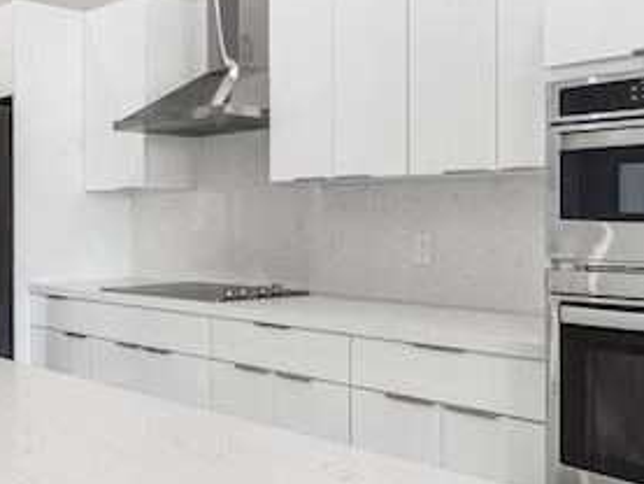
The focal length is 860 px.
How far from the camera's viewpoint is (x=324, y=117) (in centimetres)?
291

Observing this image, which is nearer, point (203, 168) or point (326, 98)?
point (326, 98)

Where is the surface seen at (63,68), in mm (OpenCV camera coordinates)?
(-1193, -801, 3869)

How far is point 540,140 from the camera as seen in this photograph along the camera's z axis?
95.0 inches

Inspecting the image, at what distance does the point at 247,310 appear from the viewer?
2846 mm

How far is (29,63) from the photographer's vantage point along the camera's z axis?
3.71 metres

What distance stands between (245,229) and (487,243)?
3.87 feet

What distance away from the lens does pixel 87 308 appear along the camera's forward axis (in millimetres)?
3462

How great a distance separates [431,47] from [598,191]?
843 mm

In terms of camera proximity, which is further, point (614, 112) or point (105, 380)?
point (105, 380)

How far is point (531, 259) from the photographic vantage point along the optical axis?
2764 millimetres

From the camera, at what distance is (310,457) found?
1.02m

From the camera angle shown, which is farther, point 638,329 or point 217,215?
point 217,215

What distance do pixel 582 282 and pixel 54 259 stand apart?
102 inches

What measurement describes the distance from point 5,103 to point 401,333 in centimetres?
226

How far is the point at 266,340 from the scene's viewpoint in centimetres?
276

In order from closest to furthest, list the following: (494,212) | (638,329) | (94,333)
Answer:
(638,329), (494,212), (94,333)

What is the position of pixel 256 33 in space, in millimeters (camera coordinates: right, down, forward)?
(-266, -818, 3416)

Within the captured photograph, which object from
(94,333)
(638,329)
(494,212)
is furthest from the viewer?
(94,333)

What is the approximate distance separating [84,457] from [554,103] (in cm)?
145

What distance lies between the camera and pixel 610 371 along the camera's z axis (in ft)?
6.37

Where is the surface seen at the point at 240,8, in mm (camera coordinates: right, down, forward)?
(-325, -908, 3371)

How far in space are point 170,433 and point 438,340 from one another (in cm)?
131
